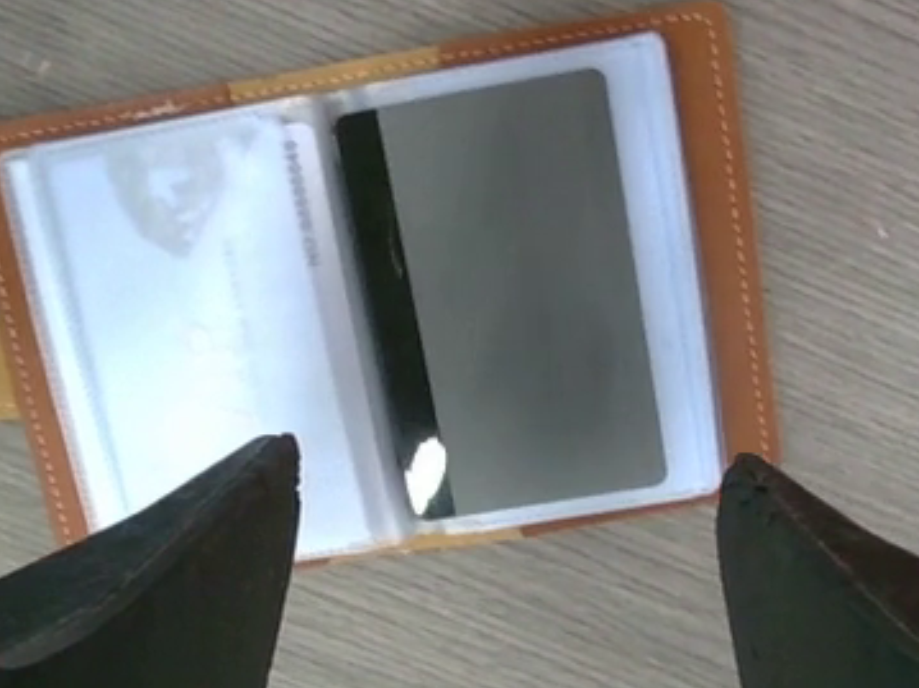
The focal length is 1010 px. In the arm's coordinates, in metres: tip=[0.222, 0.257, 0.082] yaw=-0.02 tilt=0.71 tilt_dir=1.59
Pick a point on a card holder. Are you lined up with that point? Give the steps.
Card holder: pixel (456, 262)
Going straight down, the gripper lands at: (518, 386)
Offset right in the image ≈ -0.013 m
Offset up in the image ≈ 0.026 m
Image right, in the arm's axes = (cos(yaw), sin(yaw)) = (cos(-0.02), sin(-0.02)) = (1.000, -0.020)
Image up, in the arm's axes = (-sin(yaw), cos(yaw)) = (0.020, 1.000)
Move = offset right · image right + offset up · image up = -0.013 · (1.000, -0.020) + 0.026 · (0.020, 1.000) = (-0.012, 0.026) m
New position = tip + move = (0.222, 0.257) + (-0.012, 0.026) = (0.210, 0.283) m
Length of the move = √((-0.012)² + 0.026²) = 0.029 m
Lined up (within 0.02 m)? 0.029 ≥ 0.02, so no
